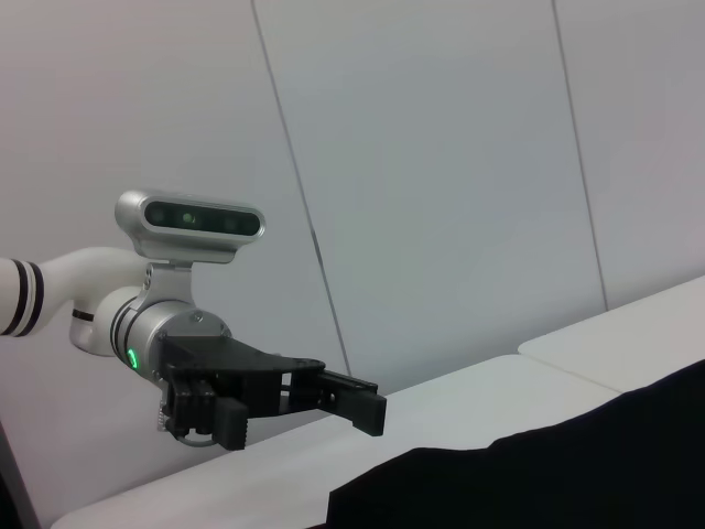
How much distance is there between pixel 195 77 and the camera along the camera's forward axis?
0.76m

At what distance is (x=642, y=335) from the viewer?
0.80 m

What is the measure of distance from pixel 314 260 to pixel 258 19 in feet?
0.95

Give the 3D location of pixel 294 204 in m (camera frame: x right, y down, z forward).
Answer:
(-0.079, -0.076, 0.816)

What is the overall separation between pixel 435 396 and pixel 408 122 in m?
0.34

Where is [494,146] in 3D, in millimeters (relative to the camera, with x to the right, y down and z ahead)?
(175, -156, 866)

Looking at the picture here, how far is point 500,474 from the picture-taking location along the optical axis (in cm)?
56.7

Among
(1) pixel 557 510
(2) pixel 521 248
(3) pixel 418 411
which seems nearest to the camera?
(1) pixel 557 510

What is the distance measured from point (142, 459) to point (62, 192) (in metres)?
0.33

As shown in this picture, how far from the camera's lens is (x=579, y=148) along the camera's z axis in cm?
89.6

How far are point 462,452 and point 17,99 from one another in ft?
1.92

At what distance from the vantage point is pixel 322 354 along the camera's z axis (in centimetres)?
85.9

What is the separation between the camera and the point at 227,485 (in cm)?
69.9

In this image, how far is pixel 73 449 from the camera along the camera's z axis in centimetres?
78.2

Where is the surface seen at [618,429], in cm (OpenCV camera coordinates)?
(22.7, 14.3, 59.0)

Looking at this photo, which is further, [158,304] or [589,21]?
[589,21]

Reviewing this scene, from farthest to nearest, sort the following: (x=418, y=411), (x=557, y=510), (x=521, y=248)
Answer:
(x=521, y=248)
(x=418, y=411)
(x=557, y=510)

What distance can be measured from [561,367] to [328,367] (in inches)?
11.32

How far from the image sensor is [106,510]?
0.72m

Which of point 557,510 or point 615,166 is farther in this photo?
point 615,166

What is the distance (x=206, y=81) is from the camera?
2.505 feet

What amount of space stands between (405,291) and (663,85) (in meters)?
0.45
